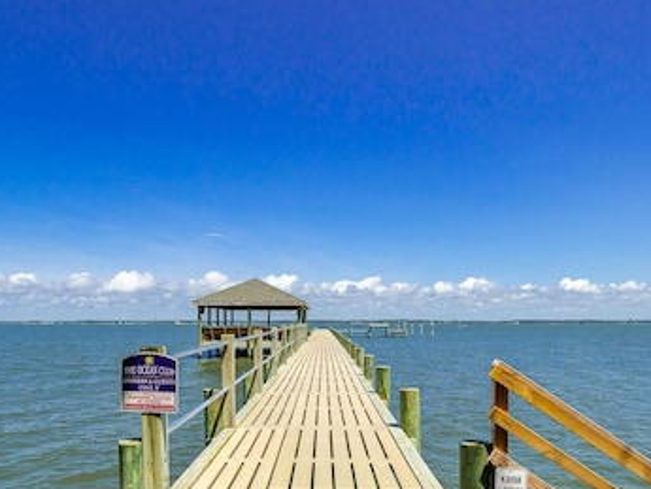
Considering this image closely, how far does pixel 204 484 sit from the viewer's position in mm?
4771

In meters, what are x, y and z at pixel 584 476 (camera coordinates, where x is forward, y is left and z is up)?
(3.80, -1.94, -1.76)

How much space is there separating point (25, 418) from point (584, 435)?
1589 centimetres

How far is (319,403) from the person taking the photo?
947 centimetres

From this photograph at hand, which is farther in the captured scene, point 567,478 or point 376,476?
point 567,478

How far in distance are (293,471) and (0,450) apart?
30.7 feet

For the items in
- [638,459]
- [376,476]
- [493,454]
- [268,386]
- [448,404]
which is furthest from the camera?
[448,404]

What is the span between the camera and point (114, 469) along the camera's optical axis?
9.83 metres

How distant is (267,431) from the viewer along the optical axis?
6983 millimetres

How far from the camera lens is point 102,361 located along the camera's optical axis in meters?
38.0

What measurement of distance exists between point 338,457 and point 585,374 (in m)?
27.9

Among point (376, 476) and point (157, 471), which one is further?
point (376, 476)

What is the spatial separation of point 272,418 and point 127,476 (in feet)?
14.2

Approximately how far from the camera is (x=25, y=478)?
927 centimetres

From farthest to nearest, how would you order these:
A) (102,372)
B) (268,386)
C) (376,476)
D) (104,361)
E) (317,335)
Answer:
(317,335) > (104,361) > (102,372) > (268,386) > (376,476)

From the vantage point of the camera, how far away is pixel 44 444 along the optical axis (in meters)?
11.6

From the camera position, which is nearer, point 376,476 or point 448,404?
point 376,476

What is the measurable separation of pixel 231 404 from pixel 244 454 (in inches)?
50.8

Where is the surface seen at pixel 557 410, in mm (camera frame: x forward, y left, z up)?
(3641, -1643, -1199)

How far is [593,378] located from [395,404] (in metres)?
14.6

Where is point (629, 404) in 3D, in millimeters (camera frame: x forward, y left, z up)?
(18386, -10842, -5843)

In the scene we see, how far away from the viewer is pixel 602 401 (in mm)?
19249

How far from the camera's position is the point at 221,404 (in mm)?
7051
